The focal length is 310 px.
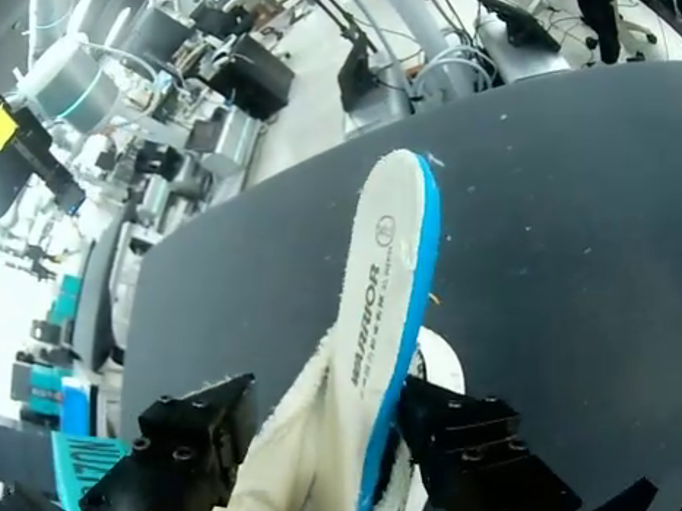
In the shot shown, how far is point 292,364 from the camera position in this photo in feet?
0.73

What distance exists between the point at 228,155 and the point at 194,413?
192.0 centimetres

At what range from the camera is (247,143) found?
1.90m

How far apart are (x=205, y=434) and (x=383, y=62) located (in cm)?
123.4

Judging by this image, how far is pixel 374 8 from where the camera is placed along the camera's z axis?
1849 millimetres

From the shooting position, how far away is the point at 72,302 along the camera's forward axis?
187.6 cm

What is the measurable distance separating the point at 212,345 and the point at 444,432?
0.29m

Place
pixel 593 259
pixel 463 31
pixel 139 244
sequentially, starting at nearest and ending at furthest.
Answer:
1. pixel 593 259
2. pixel 463 31
3. pixel 139 244

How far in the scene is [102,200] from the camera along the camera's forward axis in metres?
3.07

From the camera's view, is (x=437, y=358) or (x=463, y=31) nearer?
(x=437, y=358)

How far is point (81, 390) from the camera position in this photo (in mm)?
876

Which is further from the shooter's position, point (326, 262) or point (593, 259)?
point (326, 262)

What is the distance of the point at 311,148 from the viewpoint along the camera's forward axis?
158.7 centimetres

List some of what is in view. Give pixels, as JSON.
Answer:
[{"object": "insole", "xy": [370, 335]}]

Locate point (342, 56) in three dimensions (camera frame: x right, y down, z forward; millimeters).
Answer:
(25, -1360, 1794)

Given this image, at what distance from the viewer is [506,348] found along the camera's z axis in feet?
0.47

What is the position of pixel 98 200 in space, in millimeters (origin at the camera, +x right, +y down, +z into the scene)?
(-3097, -756, 3037)

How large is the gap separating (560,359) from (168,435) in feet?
0.55
